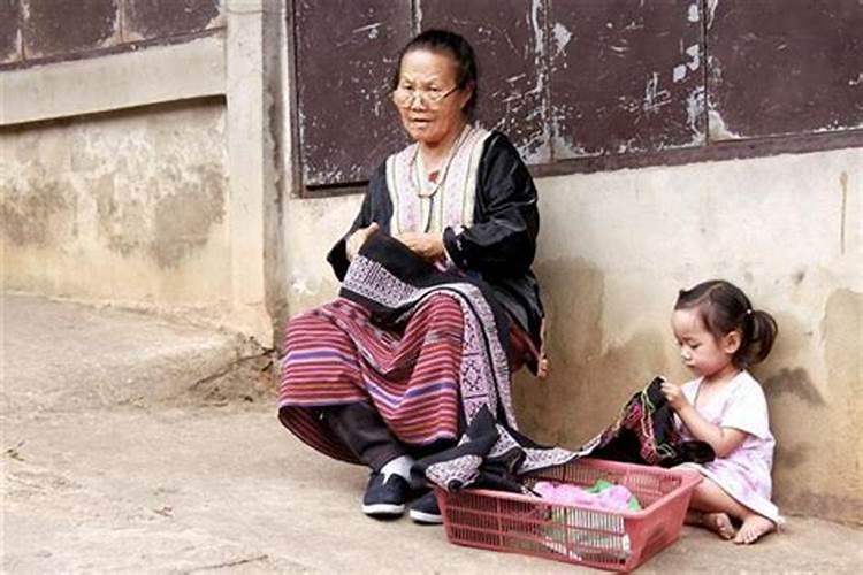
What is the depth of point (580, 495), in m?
5.789
